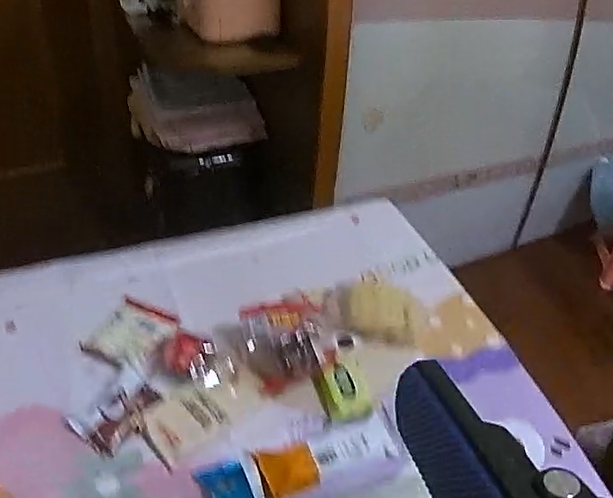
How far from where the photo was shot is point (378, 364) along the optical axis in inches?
21.43

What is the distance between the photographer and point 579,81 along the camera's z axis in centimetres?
138.9

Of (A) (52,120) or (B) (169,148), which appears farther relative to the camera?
(A) (52,120)

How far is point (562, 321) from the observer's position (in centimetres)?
155.4

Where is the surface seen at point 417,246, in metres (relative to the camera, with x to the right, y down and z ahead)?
(0.142, -0.002, 0.691)

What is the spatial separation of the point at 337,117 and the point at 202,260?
0.56m

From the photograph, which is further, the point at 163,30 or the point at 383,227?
the point at 163,30

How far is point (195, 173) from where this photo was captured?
131.4 cm

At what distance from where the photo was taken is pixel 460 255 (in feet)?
5.36

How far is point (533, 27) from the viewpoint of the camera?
1187 millimetres

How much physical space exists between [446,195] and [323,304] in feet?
3.02

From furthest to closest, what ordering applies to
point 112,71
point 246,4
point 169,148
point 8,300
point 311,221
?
point 112,71 → point 169,148 → point 246,4 → point 311,221 → point 8,300

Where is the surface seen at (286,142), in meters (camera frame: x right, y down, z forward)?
(-0.043, -0.240, 1.234)

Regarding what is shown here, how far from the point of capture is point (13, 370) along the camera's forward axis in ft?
1.59

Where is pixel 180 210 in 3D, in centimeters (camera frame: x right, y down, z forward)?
(-32.4, -9.8, 139.0)

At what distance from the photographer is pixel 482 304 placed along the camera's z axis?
157.7 cm

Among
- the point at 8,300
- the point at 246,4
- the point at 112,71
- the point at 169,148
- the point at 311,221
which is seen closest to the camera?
the point at 8,300

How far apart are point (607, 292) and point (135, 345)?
1.65m

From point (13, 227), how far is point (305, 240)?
1.33 metres

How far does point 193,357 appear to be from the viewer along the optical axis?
1.637 ft

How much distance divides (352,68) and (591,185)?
101.7cm

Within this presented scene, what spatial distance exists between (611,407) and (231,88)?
1359mm

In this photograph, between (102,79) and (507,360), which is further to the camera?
(102,79)
